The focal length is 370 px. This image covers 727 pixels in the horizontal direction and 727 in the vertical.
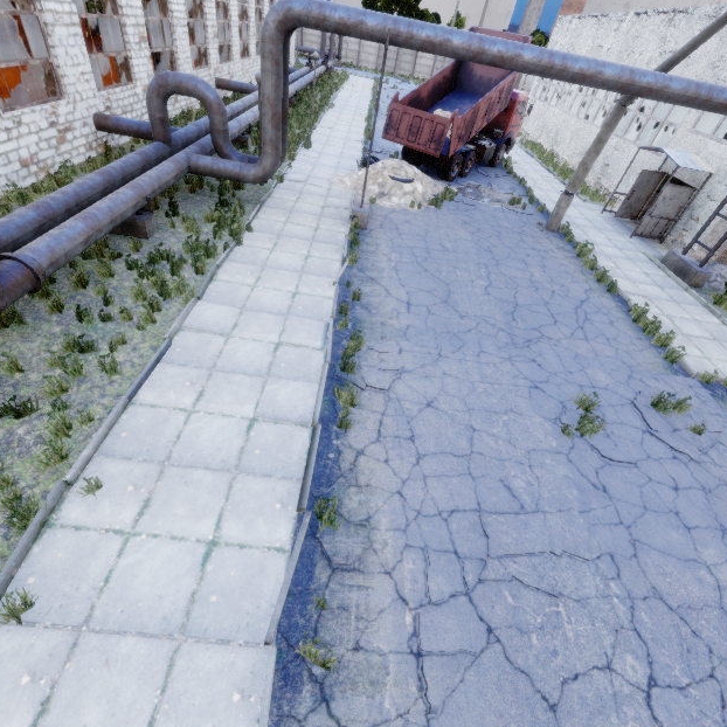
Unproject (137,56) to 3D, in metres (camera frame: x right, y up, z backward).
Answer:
(-9.31, 12.62, -15.21)

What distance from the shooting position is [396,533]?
17.1 feet

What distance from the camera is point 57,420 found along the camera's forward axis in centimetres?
531

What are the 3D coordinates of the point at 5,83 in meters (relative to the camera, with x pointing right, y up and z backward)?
(-12.46, 9.73, -12.81)

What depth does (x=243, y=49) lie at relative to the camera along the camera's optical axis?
28972 mm

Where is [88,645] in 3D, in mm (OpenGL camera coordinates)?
(-2810, -2878, -3805)

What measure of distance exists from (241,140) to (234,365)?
47.7 ft

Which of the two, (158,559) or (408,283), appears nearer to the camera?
(158,559)

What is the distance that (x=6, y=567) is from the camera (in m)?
4.07

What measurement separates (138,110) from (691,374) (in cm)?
2184

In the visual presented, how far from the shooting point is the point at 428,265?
11431 mm

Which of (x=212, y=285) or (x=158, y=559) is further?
(x=212, y=285)

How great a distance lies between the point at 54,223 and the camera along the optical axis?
314 inches

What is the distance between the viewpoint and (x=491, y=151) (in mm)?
19951

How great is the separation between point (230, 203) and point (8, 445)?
8.99 meters

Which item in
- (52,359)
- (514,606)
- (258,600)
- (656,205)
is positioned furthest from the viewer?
(656,205)

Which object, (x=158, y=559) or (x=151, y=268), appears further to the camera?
(x=151, y=268)

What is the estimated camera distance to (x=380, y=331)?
28.2 feet

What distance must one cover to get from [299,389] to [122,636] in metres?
3.99

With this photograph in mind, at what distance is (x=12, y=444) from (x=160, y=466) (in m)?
2.07

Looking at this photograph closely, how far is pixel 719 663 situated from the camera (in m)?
4.69

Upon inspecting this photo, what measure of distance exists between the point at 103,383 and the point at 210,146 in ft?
34.5

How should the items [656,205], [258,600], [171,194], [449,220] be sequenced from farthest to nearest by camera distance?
1. [656,205]
2. [449,220]
3. [171,194]
4. [258,600]
